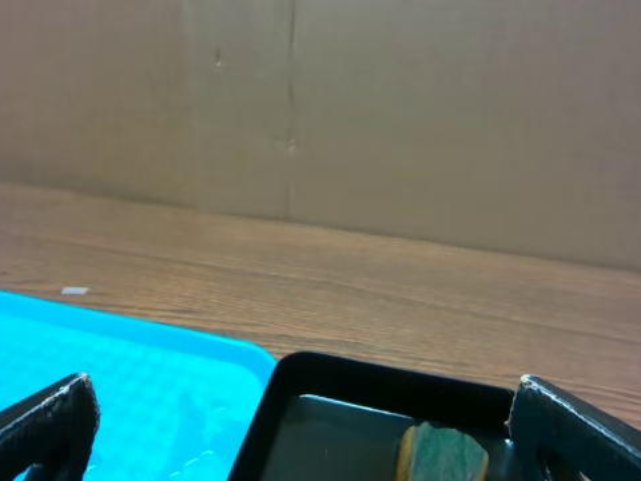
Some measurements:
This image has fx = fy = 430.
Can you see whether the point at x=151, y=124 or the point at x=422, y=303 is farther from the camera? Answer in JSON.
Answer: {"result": "point at x=151, y=124"}
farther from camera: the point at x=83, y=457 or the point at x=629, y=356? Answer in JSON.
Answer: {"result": "point at x=629, y=356"}
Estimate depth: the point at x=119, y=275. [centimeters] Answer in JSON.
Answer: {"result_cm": 48.6}
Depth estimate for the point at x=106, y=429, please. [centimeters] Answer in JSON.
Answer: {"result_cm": 29.6}
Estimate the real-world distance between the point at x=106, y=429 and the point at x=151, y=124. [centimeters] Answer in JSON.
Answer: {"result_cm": 47.7}
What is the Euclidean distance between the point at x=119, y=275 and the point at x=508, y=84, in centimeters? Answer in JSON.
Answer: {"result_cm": 50.8}
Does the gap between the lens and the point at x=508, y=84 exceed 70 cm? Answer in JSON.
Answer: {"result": false}
